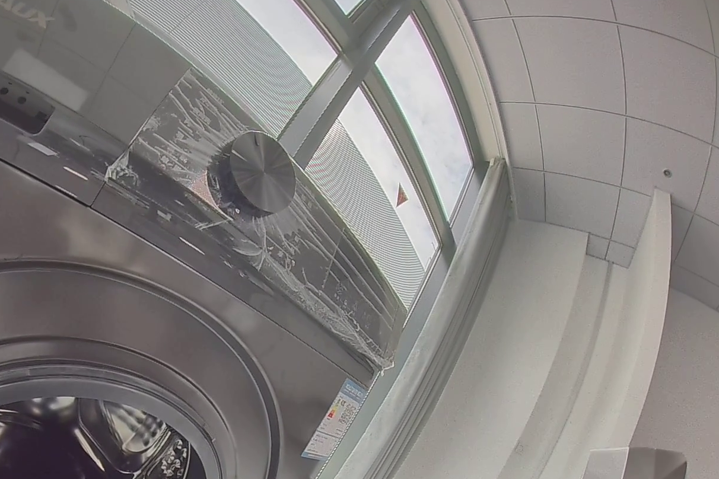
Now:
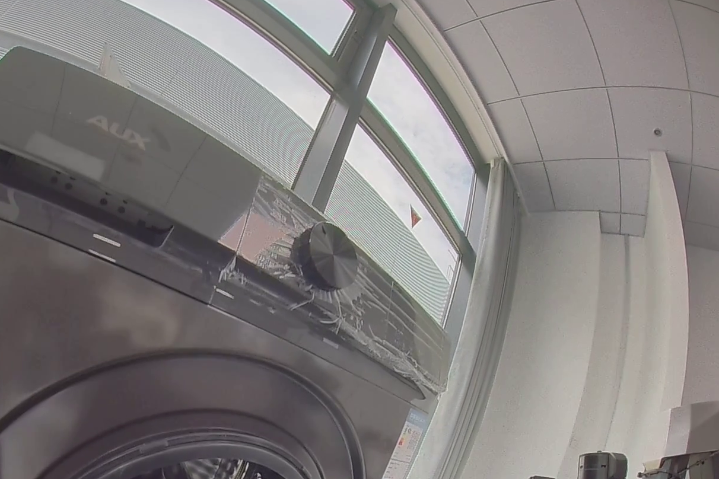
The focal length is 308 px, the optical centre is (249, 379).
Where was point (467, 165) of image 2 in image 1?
[467, 160]
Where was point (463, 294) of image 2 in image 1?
[436, 283]
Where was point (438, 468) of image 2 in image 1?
[383, 450]
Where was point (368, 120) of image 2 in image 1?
[373, 90]
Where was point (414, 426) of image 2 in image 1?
[350, 399]
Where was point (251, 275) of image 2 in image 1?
[148, 178]
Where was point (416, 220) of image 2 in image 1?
[402, 200]
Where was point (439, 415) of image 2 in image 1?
[391, 399]
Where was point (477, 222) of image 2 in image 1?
[464, 216]
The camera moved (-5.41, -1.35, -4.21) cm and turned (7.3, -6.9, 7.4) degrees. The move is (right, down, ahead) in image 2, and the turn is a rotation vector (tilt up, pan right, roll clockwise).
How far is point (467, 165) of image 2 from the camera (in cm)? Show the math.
Same point in image 1: (467, 160)
Lens distortion: too large to triangulate
Depth ~ 170.2 cm
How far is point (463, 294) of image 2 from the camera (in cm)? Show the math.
Same point in image 1: (436, 283)
Lens distortion: too large to triangulate
Depth ~ 182.4 cm
